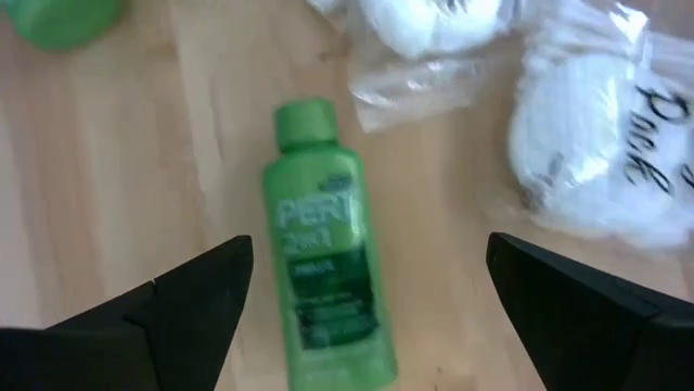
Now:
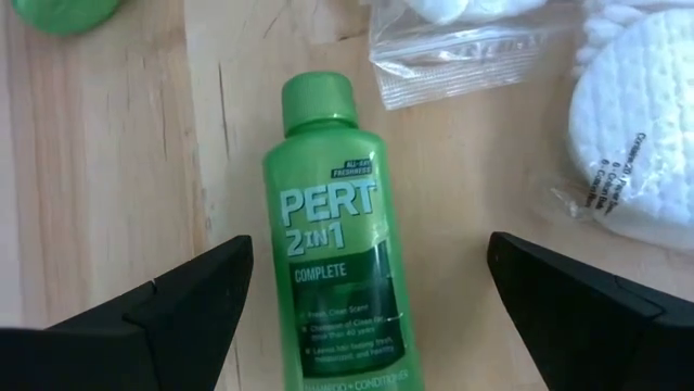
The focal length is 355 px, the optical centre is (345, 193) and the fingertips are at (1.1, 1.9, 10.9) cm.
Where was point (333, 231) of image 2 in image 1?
[321, 233]
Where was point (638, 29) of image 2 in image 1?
[563, 70]
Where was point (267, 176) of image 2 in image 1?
[265, 188]
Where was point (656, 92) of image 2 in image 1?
[571, 121]
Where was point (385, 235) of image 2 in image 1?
[363, 236]
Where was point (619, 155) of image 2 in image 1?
[543, 169]
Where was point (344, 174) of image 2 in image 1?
[329, 187]
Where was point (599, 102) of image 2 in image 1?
[530, 126]
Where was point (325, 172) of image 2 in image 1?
[314, 185]
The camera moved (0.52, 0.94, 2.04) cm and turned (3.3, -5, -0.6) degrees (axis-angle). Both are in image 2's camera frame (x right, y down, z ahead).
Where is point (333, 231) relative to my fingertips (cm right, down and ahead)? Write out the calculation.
Same point in image 1: (321, 233)
Lens distortion: small
Corrected for the turn = (321, 233) rotated by (-3.3, 5, 0.6) degrees = (351, 254)
Parallax in y = 254 - 231 = 23 px
Pixels from centre = 254 - 193 = 61 px
Depth = (focal length · move down - pixels from centre · move ahead) / parallax = (355 · 0.94 - 61 · 2.04) / 23 = (333.7 - 124.44) / 23 = 209.26 / 23 = 9.1 cm
Right of the camera = (x - centre x) · depth / focal length = (333 - 345) · 9.1 / 355 = -0.3 cm
Down from the camera = (y - centre y) · depth / focal length = (231 - 193) · 9.1 / 355 = 1.0 cm
From the fingertips = (right, down, depth) - fingertips = (-0.3, 1.0, 9.1) - (1.1, 1.9, 10.9) = (-1.4, -0.9, -1.8) cm
Between the fingers? maybe
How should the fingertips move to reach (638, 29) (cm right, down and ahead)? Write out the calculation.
Same point in image 1: (563, 70)
Lens distortion: small
Corrected for the turn = (563, 70) rotated by (-3.3, 5, 0.6) degrees = (605, 88)
Parallax in y = 88 - 29 = 59 px
Pixels from centre = 88 - 193 = -105 px
Depth = (focal length · move down - pixels from centre · move ahead) / parallax = (355 · 0.94 - (-105) · 2.04) / 59 = (333.7 - (-214.2)) / 59 = 547.9 / 59 = 9.3 cm
Right of the camera = (x - centre x) · depth / focal length = (638 - 345) · 9.3 / 355 = 7.7 cm
Down from the camera = (y - centre y) · depth / focal length = (29 - 193) · 9.3 / 355 = -4.3 cm
From the fingertips = (right, down, depth) - fingertips = (7.7, -4.3, 9.3) - (1.1, 1.9, 10.9) = (6.6, -6.2, -1.6) cm
Between the fingers? no
